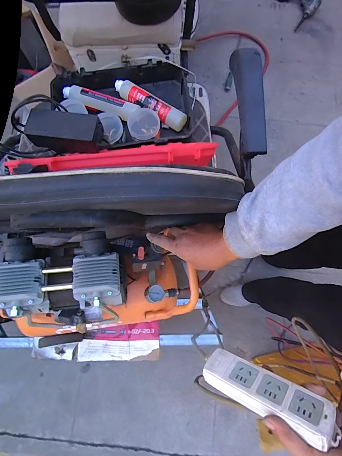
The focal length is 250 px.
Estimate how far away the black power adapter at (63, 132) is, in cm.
59.3
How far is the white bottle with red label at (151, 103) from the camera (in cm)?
68.9
